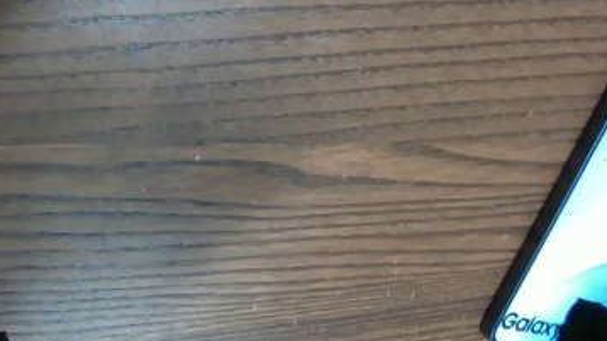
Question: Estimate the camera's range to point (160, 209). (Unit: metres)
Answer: 0.174 metres

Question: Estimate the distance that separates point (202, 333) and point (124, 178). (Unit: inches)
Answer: 2.7 inches

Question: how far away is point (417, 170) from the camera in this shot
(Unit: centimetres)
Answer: 21.2 centimetres

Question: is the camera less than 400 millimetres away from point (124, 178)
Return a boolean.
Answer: true

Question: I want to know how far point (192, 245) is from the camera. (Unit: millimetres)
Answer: 184 millimetres

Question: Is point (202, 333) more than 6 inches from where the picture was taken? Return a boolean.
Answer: true

